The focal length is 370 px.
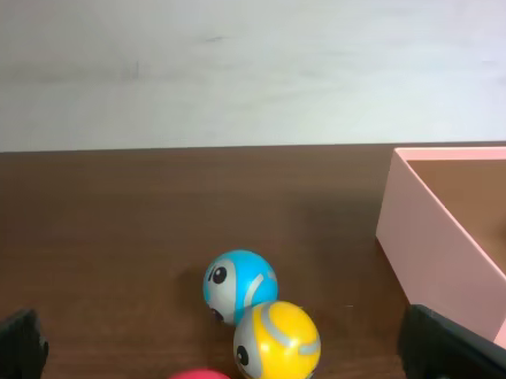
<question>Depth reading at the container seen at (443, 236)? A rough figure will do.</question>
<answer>275 mm.</answer>
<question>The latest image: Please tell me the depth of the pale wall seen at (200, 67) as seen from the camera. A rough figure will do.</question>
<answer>565 mm.</answer>
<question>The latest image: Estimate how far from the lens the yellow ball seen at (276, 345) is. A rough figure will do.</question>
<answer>229 mm.</answer>
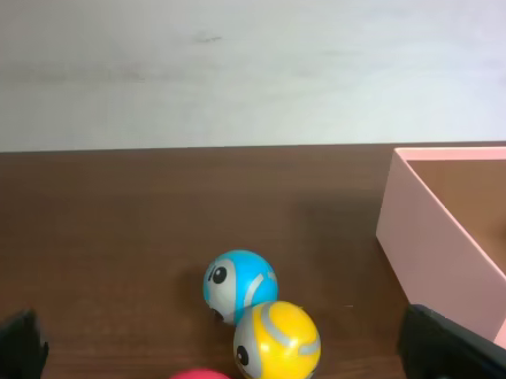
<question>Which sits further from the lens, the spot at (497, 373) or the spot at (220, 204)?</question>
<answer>The spot at (220, 204).</answer>
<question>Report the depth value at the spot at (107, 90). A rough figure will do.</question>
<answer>572 mm.</answer>
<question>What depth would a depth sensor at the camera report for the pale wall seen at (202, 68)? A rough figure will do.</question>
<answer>566 mm.</answer>
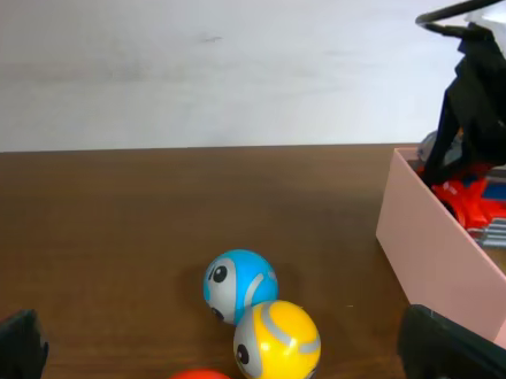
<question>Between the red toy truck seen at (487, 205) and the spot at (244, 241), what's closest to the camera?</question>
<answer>The red toy truck seen at (487, 205).</answer>
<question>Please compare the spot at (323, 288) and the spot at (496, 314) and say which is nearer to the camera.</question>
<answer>The spot at (496, 314).</answer>
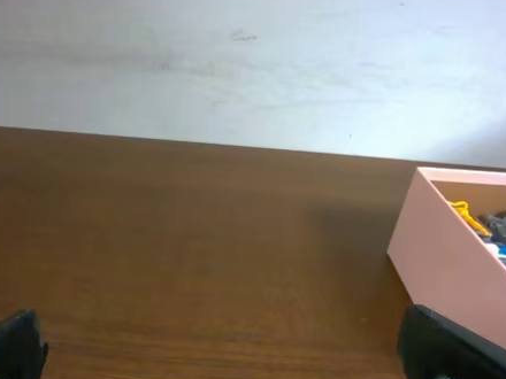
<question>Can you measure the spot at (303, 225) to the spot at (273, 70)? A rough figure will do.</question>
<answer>260 mm.</answer>
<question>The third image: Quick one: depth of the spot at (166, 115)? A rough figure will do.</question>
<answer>597 mm.</answer>
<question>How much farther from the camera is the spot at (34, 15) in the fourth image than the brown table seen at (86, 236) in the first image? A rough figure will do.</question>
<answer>128 mm.</answer>
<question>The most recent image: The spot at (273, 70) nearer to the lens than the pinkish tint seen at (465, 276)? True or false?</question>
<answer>False.</answer>
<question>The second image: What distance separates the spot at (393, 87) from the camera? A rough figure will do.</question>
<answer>600 mm.</answer>
